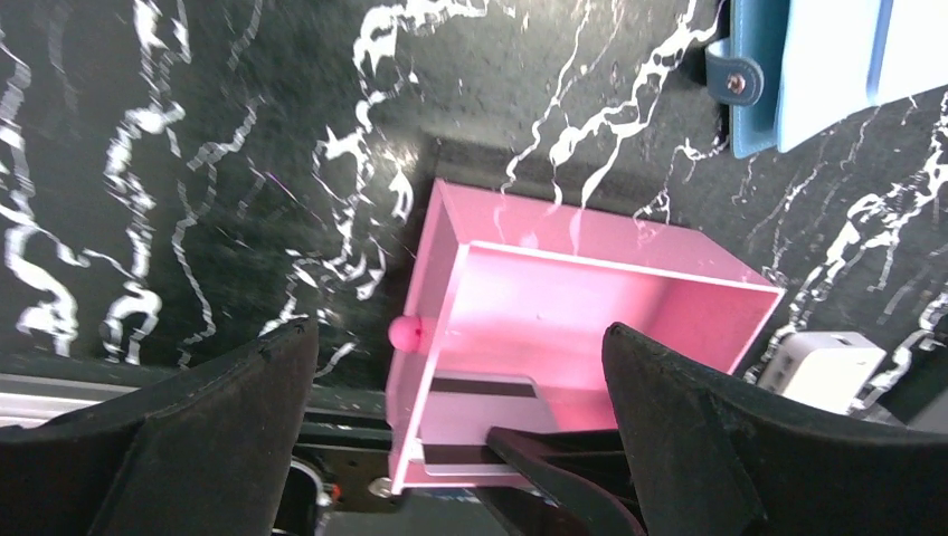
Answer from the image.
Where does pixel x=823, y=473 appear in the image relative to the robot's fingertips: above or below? Below
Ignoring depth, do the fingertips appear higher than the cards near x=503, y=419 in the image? Yes
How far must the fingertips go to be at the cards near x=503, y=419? Around 15 cm
